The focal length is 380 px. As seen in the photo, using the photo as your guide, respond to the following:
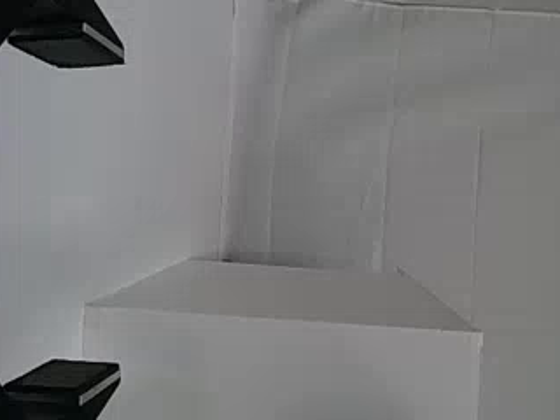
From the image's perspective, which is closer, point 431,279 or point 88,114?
point 88,114

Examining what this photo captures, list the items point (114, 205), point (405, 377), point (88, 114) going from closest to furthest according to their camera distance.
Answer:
point (405, 377) → point (88, 114) → point (114, 205)

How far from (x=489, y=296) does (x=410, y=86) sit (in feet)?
1.87

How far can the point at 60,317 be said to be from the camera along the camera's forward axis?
0.37m

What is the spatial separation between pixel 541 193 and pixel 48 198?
3.394 feet

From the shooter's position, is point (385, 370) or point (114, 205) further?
point (114, 205)

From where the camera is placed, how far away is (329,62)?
3.108ft

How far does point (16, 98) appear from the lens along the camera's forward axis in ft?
1.00

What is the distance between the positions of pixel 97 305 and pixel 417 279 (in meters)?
0.76

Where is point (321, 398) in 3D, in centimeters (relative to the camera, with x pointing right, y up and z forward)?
(4.2, -18.9, 37.5)

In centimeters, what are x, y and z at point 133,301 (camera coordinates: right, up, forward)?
(-15.6, -9.9, 41.8)

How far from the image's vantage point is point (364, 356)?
370mm

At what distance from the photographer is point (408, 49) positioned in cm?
93.2

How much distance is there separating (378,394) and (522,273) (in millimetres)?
747

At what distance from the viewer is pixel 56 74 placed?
34.7cm

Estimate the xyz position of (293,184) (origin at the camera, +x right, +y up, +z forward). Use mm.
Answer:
(35, 64, 959)

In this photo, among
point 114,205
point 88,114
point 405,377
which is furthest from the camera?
point 114,205

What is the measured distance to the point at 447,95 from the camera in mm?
925

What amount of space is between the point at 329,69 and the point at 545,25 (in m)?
0.56

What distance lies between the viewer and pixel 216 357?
385mm

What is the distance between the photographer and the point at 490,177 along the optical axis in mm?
917

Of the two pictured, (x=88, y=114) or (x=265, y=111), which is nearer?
(x=88, y=114)

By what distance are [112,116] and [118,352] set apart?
10.03 inches
